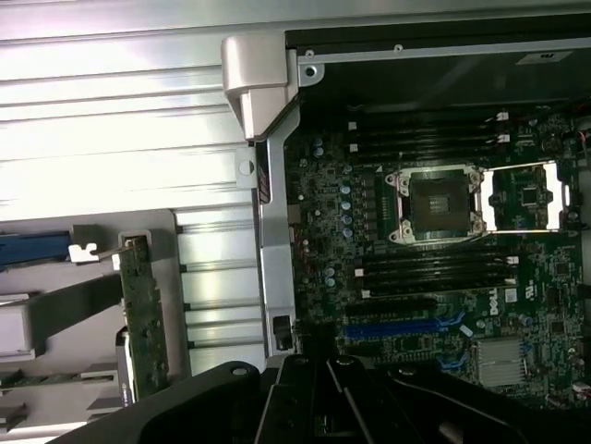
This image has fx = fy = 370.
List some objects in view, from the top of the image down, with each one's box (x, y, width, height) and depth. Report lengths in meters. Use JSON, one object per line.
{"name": "metal computer case", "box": [223, 14, 368, 341], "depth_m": 0.201}
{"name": "gray plastic part", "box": [222, 31, 75, 110], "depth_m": 0.201}
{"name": "green computer motherboard", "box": [285, 107, 300, 301], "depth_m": 0.355}
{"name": "gray plastic part", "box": [0, 210, 190, 215], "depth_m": 0.366}
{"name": "blue plastic part", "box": [0, 231, 70, 40], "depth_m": 0.259}
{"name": "green circuit board", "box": [117, 237, 51, 163], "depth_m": 0.313}
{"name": "blue plastic part", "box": [344, 312, 121, 27], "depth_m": 0.354}
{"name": "blue plastic part", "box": [437, 352, 31, 18], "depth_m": 0.354}

